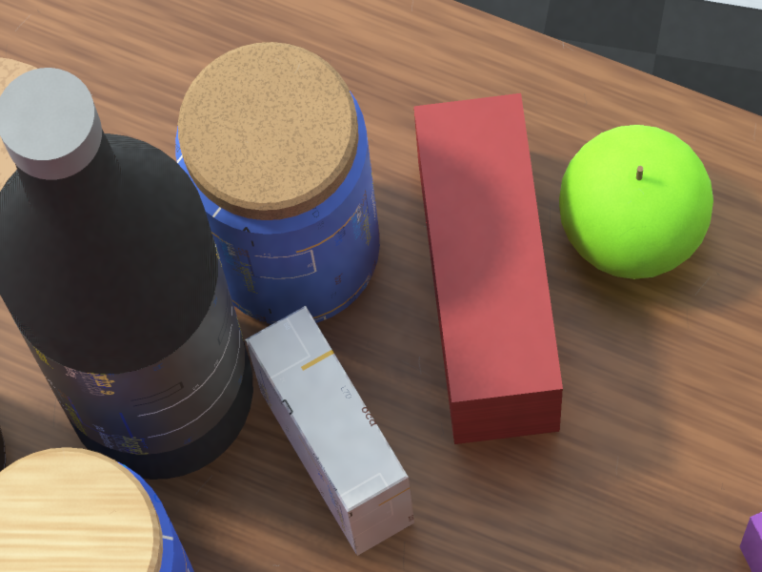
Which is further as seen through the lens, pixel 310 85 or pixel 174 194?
pixel 310 85

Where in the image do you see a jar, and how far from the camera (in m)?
(282, 179), 1.020 m

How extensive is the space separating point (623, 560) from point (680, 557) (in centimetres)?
2.2

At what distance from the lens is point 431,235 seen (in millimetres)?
1094

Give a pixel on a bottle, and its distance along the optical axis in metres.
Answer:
[117,284], 0.936 metres

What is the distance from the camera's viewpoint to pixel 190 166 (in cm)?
102.4

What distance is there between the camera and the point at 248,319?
1.152 m

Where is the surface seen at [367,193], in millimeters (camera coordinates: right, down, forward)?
(-5, -35, 1070)

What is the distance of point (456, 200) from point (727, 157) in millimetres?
132

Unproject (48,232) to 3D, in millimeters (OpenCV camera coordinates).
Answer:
(-107, -17, 917)

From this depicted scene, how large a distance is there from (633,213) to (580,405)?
0.278 feet

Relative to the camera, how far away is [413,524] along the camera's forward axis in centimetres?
112.3

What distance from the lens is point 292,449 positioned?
3.721 feet

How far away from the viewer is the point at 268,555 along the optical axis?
1121mm

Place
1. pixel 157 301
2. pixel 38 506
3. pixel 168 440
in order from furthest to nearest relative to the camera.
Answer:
pixel 168 440 → pixel 38 506 → pixel 157 301

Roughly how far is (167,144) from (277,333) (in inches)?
5.50

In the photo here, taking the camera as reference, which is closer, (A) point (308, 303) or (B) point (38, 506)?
(B) point (38, 506)

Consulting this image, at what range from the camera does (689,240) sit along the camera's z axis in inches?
43.81

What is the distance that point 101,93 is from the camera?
1.185m
